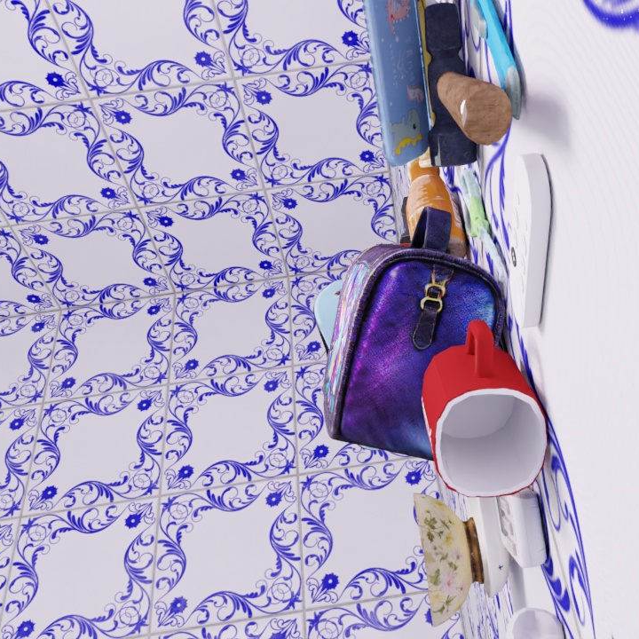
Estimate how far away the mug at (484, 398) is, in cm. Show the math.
Edge pixels: (472, 320), (512, 494)
True size across the view ≈ 13.1 cm
Size in pixels = √((512 − 472)² + (494 − 320)²) = 179 px
Focal length ≈ 810 px
Depth = focal length × true size ÷ size in pixels = 810 × 13.1 ÷ 179 = 59.3 cm
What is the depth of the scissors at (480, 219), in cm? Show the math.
Edge pixels: (461, 169), (500, 283)
True size across the view ≈ 10.3 cm
Size in pixels = √((500 − 461)² + (283 − 169)²) = 120 px
Depth = focal length × true size ÷ size in pixels = 810 × 10.3 ÷ 120 = 69.5 cm
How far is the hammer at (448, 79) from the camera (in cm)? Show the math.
Edge pixels: (454, 4), (461, 165)
True size across the view ≈ 10.8 cm
Size in pixels = √((461 − 454)² + (165 − 4)²) = 161 px
Depth = focal length × true size ÷ size in pixels = 810 × 10.8 ÷ 161 = 54.3 cm
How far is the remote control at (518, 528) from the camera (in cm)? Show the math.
Edge pixels: (515, 493), (528, 568)
True size across the view ≈ 6.4 cm
Size in pixels = √((528 − 515)² + (568 − 493)²) = 76 px
Depth = focal length × true size ÷ size in pixels = 810 × 6.4 ÷ 76 = 68.2 cm
